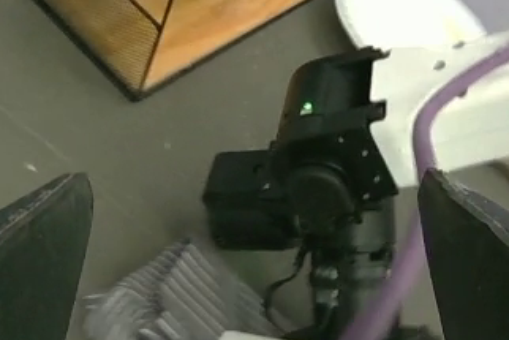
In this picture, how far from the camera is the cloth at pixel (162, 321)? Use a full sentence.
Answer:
Relative to the camera, the cloth at pixel (162, 321) sits at a depth of 43.4 cm.
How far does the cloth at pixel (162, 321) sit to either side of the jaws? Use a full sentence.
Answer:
Measured left/right from the fingertips, the cloth at pixel (162, 321) sits 6.3 cm left.
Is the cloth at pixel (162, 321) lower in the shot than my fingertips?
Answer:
Yes.
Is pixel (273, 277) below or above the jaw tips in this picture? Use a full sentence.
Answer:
Pixel (273, 277) appears below the jaw tips in the picture.
